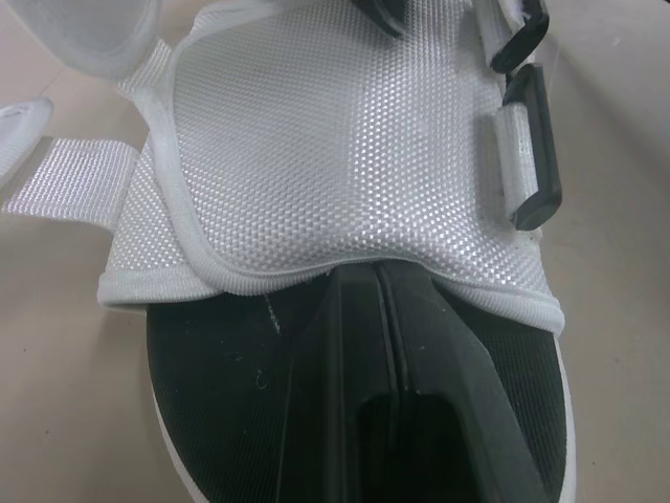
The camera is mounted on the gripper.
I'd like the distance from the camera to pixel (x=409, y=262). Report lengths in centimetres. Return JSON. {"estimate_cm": 7.8}
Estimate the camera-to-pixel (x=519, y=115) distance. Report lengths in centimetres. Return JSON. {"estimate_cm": 9.6}
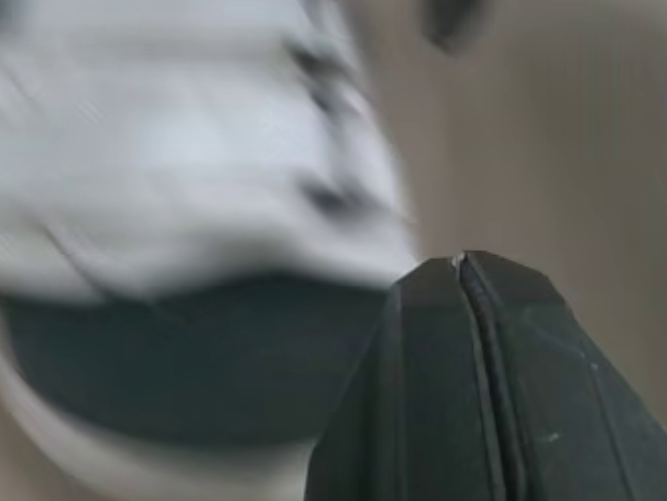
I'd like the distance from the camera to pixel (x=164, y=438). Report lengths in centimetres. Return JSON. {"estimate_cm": 14.6}
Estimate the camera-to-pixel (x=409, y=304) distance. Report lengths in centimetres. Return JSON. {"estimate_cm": 7.6}
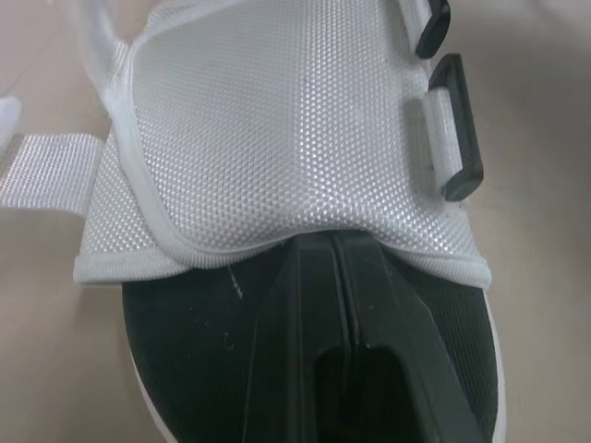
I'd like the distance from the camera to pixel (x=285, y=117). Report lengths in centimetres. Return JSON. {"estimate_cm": 9.8}
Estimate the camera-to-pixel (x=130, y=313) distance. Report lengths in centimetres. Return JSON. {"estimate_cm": 9.7}
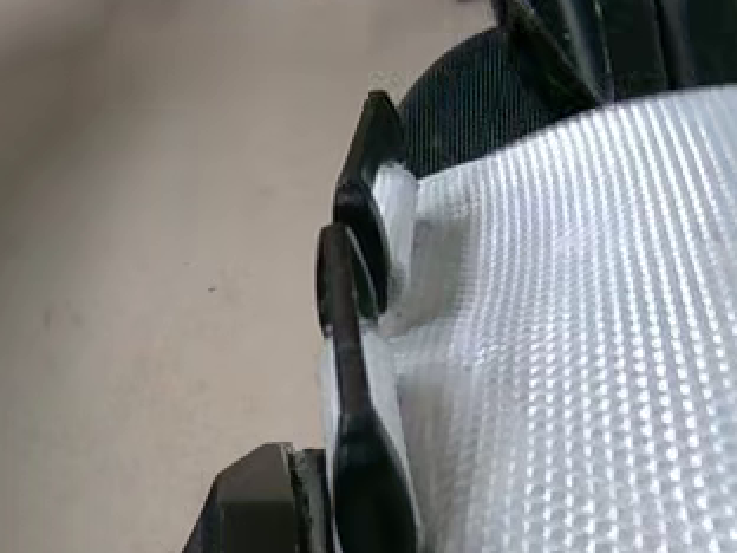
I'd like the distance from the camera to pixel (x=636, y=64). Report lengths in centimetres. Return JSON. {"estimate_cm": 11.8}
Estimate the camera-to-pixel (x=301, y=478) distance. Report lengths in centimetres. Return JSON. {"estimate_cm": 7.3}
